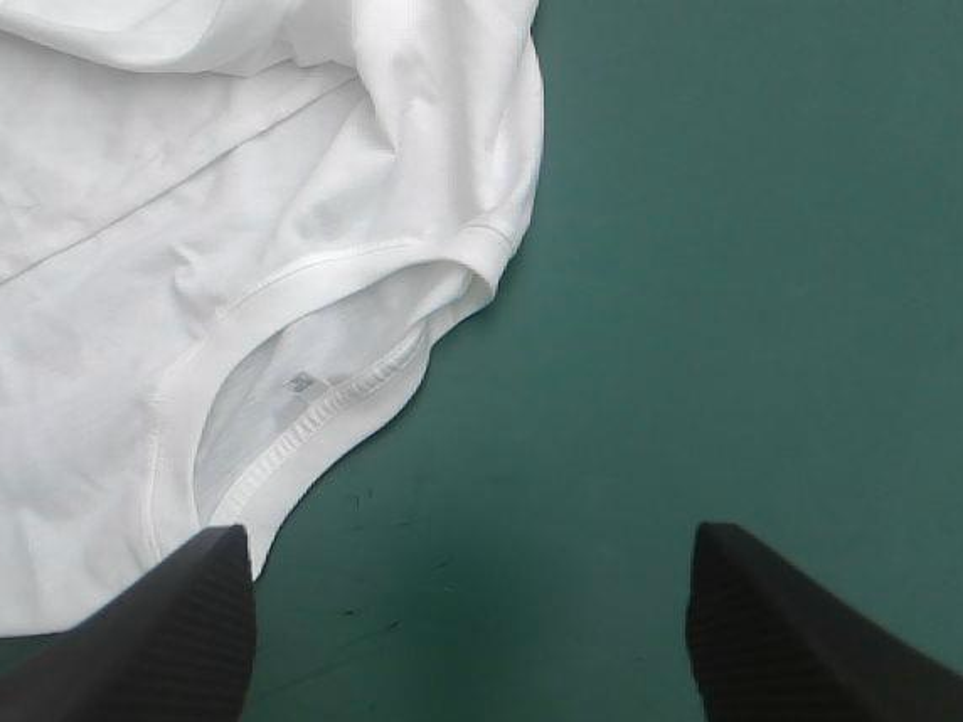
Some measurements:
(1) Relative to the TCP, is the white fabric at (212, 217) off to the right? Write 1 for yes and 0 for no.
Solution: 0
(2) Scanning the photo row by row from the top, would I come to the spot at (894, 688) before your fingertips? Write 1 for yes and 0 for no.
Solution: 0
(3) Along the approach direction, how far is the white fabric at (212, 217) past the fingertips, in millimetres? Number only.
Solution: 276
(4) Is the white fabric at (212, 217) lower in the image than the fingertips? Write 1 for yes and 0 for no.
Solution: 0
